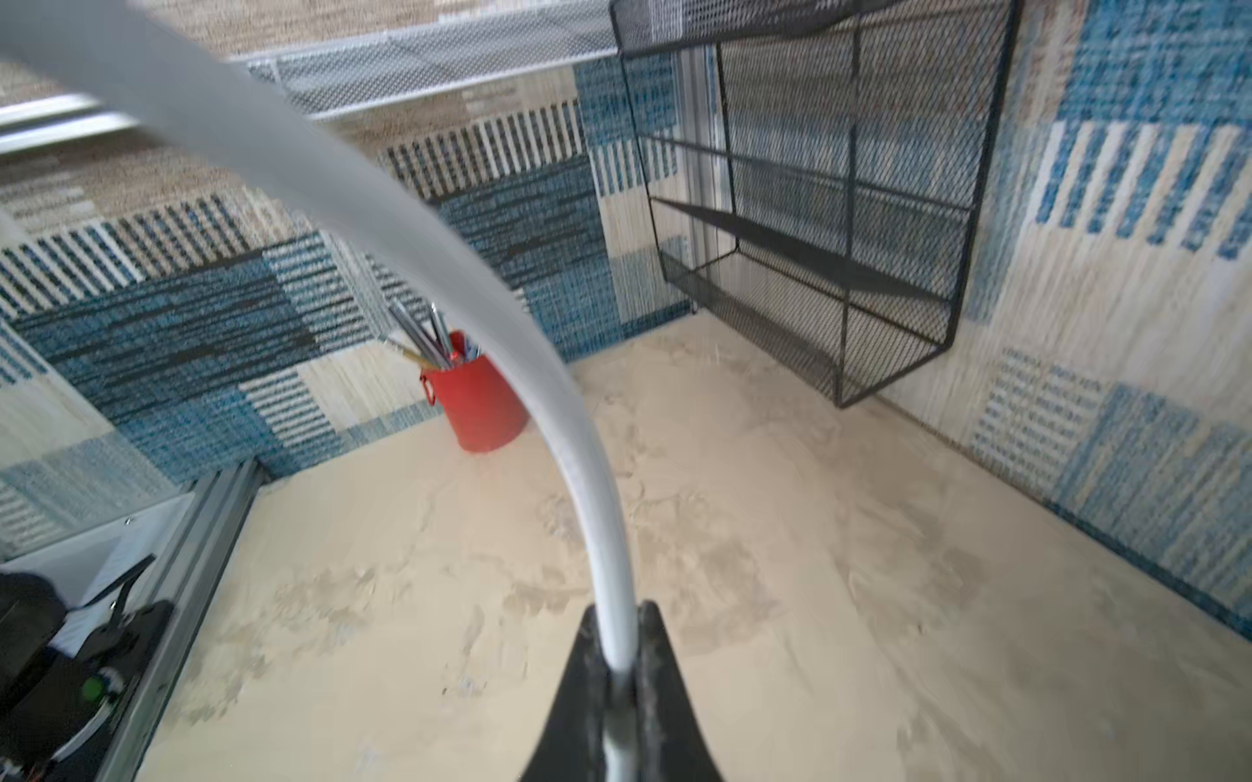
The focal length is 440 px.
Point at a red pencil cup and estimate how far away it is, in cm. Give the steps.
Location: (484, 411)
Edge pixels: (451, 369), (506, 444)
Size in pixels = √((506 − 451)² + (444 − 369)²) = 93 px
Physical size ≈ 11.1 cm
Depth = focal length × physical size / size in pixels = 440 × 11.1 / 93 = 52.5 cm
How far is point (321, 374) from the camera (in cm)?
61.9
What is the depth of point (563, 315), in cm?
70.7
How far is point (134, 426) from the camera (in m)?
0.57
